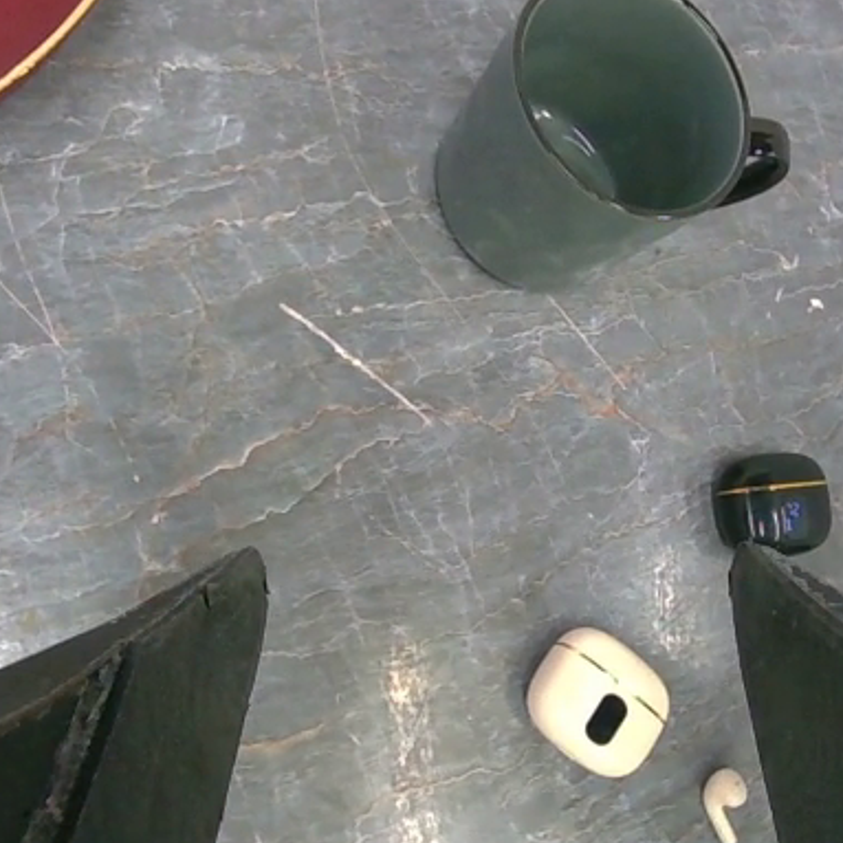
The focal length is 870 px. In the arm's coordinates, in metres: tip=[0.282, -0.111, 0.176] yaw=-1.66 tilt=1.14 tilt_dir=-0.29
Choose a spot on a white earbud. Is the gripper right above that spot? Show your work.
White earbud: at (723, 793)
Where the gripper would land: (313, 609)
Gap right in the image: about 0.164 m
Gap up in the image: about -0.071 m
Image right, in the arm's axes = (cos(yaw), sin(yaw)) = (cos(-1.66), sin(-1.66)) = (-0.089, -0.996)
Image up, in the arm's axes = (-sin(yaw), cos(yaw)) = (0.996, -0.089)
Move = gap right * image right + gap up * image up = 0.164 * (-0.089, -0.996) + (-0.071) * (0.996, -0.089) = (-0.085, -0.157) m
New position = tip + move = (0.282, -0.111) + (-0.085, -0.157) = (0.197, -0.268) m
Distance to move = sqrt((-0.085)^2 + (-0.157)^2) = 0.179 m
Lined up (within 0.02 m)? 0.179 >= 0.02, so no
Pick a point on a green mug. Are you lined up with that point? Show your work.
Green mug: at (606, 128)
Where the gripper would land: (313, 609)
Gap right in the image: about 0.102 m
Gap up in the image: about 0.193 m
Image right, in the arm's axes = (cos(yaw), sin(yaw)) = (cos(-1.66), sin(-1.66)) = (-0.089, -0.996)
Image up, in the arm's axes = (-sin(yaw), cos(yaw)) = (0.996, -0.089)
Move = gap right * image right + gap up * image up = 0.102 * (-0.089, -0.996) + 0.193 * (0.996, -0.089) = (0.183, -0.119) m
New position = tip + move = (0.282, -0.111) + (0.183, -0.119) = (0.465, -0.230) m
Distance to move = sqrt(0.183^2 + (-0.119)^2) = 0.218 m
Lined up (within 0.02 m)? 0.218 >= 0.02, so no
